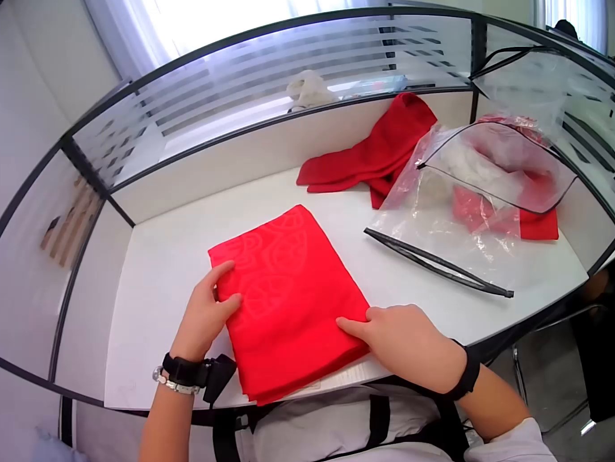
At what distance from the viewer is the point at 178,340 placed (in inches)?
11.90

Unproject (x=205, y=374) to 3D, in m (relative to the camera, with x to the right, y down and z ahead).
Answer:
(-0.134, 0.184, 0.306)

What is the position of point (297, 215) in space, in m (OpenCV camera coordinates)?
(-0.018, -0.029, 0.502)

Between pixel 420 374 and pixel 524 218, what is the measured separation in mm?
348

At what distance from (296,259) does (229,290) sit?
0.382ft

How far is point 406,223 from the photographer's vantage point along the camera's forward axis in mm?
457

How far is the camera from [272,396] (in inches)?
12.84

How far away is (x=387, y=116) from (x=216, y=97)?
0.366 m

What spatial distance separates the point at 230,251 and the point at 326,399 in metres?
0.304

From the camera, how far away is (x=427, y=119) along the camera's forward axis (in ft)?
1.746

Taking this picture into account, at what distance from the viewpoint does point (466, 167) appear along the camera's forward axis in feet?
1.485

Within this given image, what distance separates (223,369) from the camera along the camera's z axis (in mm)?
316

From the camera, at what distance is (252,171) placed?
2.626ft

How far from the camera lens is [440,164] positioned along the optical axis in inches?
17.55

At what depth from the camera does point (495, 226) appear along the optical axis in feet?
1.281

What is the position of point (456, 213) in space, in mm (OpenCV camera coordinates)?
(263, -36, 437)
